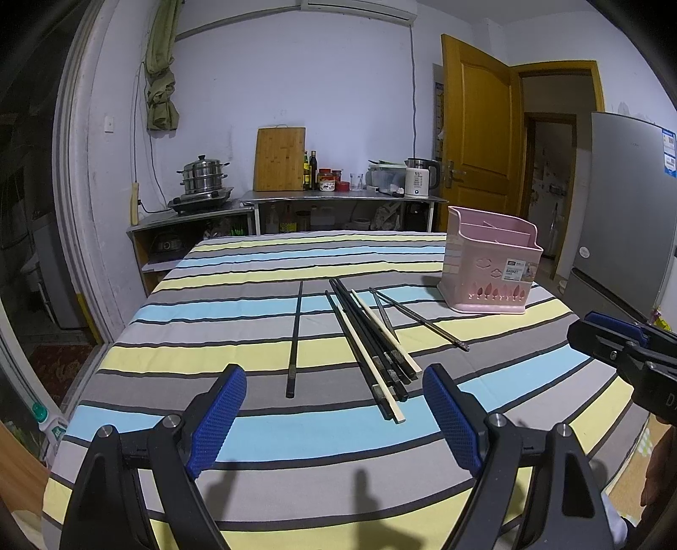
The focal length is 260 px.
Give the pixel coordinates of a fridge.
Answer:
[626, 203]

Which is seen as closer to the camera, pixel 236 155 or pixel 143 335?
pixel 143 335

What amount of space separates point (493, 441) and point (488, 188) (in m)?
1.984

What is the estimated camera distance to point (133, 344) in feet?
0.860

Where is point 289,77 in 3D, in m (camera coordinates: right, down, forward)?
(-0.303, -1.446, 1.256)

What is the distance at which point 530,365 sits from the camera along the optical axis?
240 millimetres

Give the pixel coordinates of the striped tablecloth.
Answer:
(262, 423)

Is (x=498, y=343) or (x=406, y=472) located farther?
(x=498, y=343)

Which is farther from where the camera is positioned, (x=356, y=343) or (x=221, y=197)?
(x=221, y=197)

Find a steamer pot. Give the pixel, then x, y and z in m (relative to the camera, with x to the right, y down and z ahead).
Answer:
(203,176), at (-0.719, -0.652, 1.184)

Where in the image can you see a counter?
(339,199)

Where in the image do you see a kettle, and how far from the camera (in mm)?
(419, 178), 1315 mm

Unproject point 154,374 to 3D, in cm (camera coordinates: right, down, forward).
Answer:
(-20.0, 8.7, 22.7)

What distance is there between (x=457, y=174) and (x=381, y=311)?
1.540m

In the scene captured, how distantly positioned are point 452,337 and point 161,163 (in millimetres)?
1928

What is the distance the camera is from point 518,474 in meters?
0.133

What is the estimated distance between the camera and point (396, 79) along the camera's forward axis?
4.462ft

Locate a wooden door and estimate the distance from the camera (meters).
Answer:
(478,136), 1.323 meters

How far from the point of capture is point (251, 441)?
0.178 meters

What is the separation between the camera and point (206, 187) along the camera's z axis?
1.223 meters

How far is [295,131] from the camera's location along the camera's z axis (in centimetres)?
141.5

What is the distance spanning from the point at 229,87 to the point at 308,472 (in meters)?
1.944

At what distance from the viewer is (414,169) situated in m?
1.305
